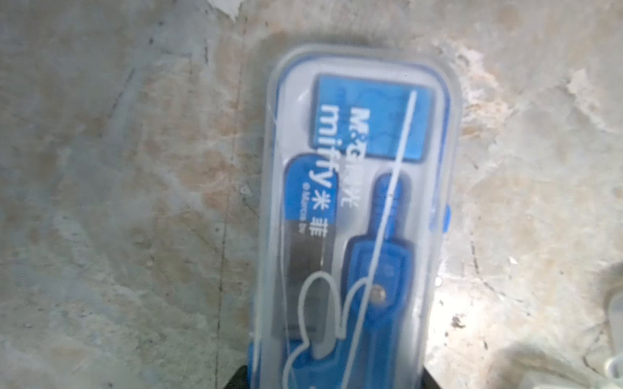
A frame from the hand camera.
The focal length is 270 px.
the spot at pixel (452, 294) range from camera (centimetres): 9
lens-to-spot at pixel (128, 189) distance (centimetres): 9
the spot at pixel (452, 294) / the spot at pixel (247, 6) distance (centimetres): 11
